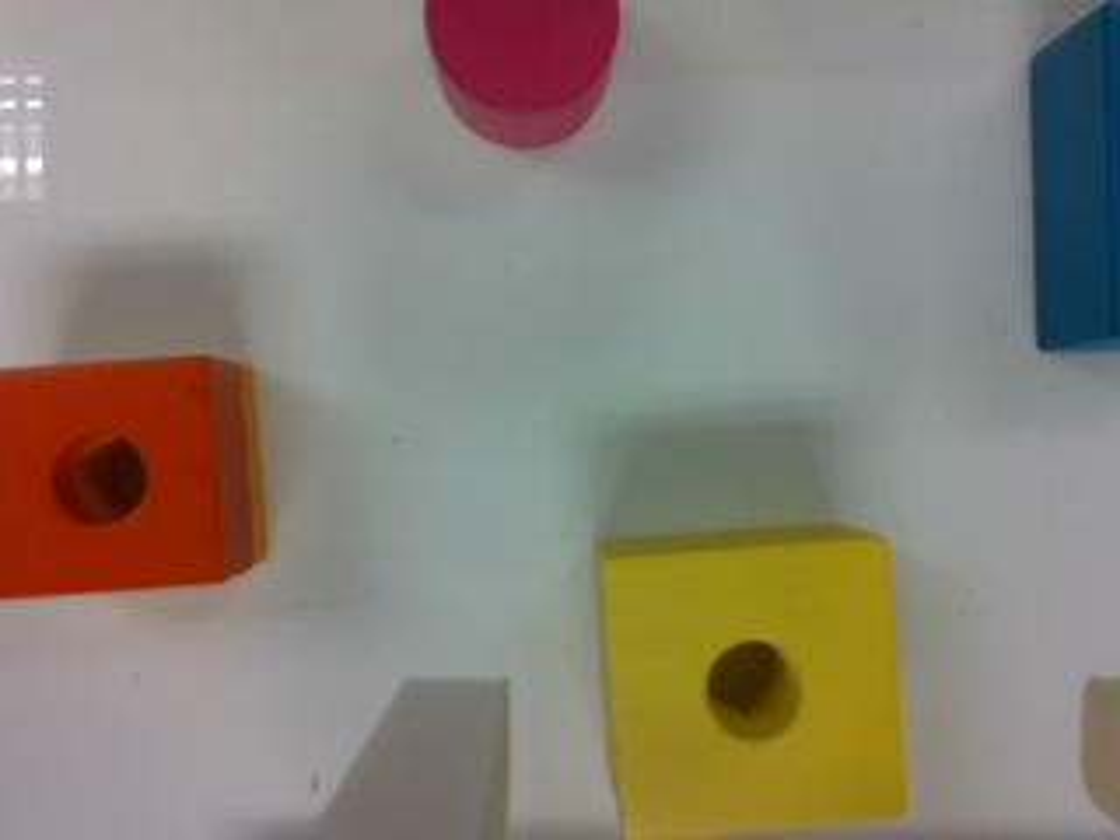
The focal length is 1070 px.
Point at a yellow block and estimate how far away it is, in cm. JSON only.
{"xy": [754, 680], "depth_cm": 20.5}
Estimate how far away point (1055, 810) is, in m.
0.218
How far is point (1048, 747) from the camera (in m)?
0.218
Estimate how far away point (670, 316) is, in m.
0.217
